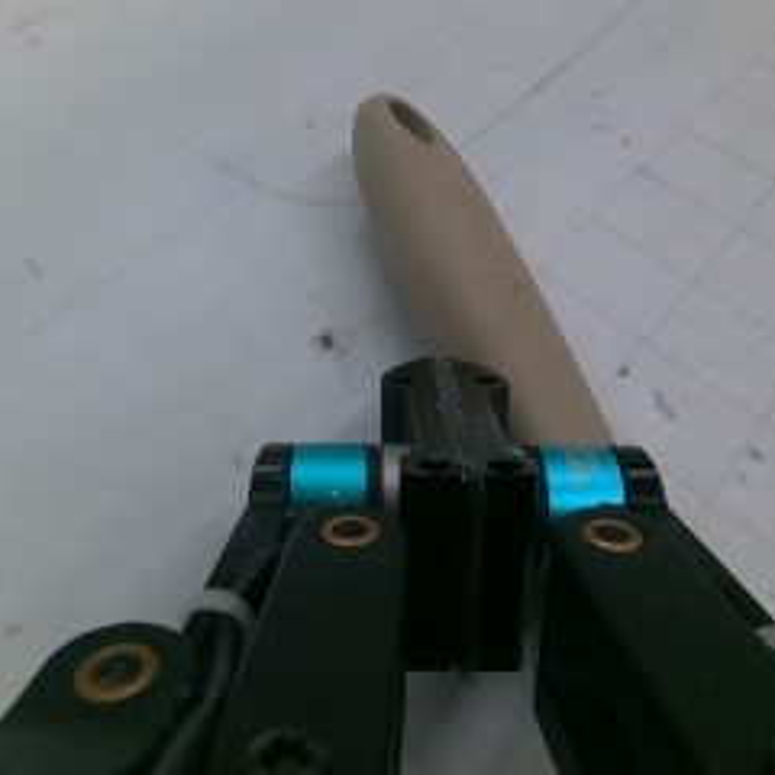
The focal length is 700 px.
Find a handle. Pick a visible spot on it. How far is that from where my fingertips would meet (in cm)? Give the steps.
Where the fingertips would meet: pixel (431, 433), depth ≈ 11.4 cm
Handle: pixel (460, 269), depth ≈ 9.9 cm
Forward = object depth - fingertip depth = 9.9 - 11.4 = -1.5 cm
Right of the fingertips ≈ 0.3 cm
Down from the fingertips ≈ -2.4 cm
Straight-line distance = √(forward² + right² + down²) = √((-1.5)² + 0.3² + (-2.4)²) = 2.8 cm
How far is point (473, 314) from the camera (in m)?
0.10
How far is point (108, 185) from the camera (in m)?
0.14
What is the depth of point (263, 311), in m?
0.13
